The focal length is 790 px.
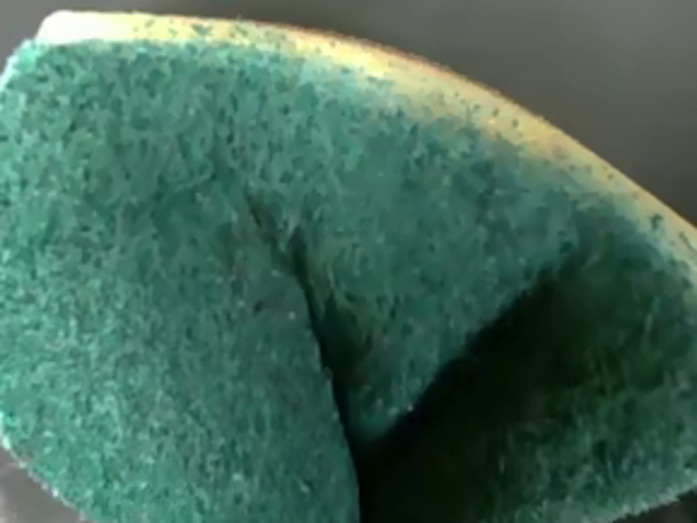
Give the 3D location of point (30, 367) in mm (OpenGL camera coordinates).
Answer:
(-33, -11, -81)

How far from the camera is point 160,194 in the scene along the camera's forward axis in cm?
8.0

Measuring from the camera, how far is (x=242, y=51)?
0.254 ft

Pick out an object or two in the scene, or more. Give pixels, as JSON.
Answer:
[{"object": "folded green sponge", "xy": [280, 338]}]

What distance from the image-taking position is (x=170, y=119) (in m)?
0.079

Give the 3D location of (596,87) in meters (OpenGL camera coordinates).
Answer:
(0.032, 0.022, -0.100)

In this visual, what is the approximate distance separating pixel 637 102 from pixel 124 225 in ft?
0.217

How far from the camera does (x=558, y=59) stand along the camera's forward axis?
98 mm

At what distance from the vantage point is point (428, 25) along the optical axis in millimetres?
95

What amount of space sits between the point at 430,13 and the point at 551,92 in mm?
19

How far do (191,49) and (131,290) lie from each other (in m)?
0.025

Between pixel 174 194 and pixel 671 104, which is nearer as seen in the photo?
pixel 174 194

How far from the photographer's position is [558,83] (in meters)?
0.099

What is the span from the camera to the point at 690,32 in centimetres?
10.0

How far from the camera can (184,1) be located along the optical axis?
3.58 inches

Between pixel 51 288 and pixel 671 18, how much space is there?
0.081 meters

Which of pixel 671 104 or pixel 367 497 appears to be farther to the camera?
pixel 671 104
